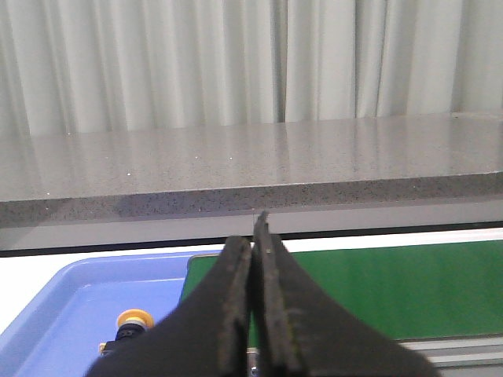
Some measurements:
Q1. Compute the distance from the fingertips to the shallow blue plastic tray @ (56,301). Reply in plain English.
A1. Measured from the fingertips, the shallow blue plastic tray @ (56,301) is 422 mm away.

